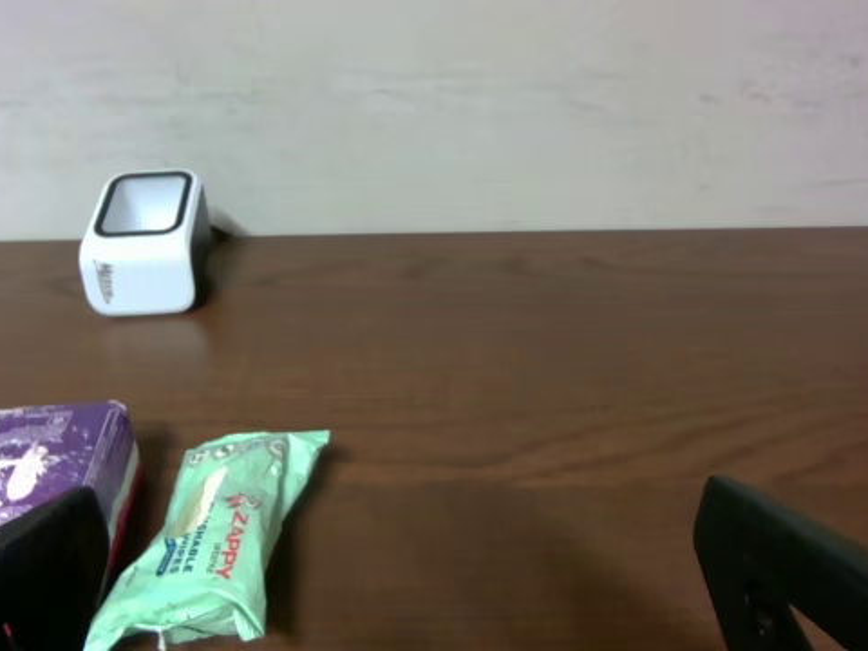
From the wrist cam's viewpoint, getting the tool on the pale teal soft pouch means going down.
Looking down the gripper's axis, the fingertips are behind the pale teal soft pouch by 3 inches.
From the lens, the white rounded barcode scanner is about 18 inches away.
